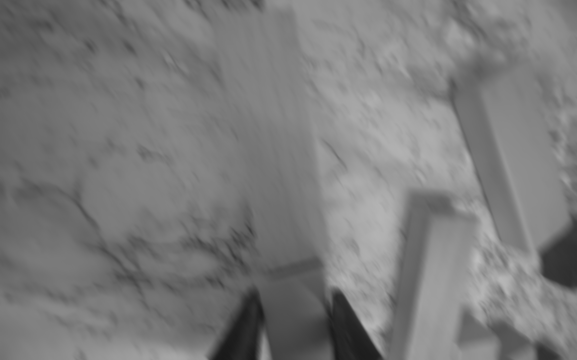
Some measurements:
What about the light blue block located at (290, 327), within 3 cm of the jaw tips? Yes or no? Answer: Yes
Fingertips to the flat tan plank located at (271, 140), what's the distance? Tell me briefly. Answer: approx 6.9 cm
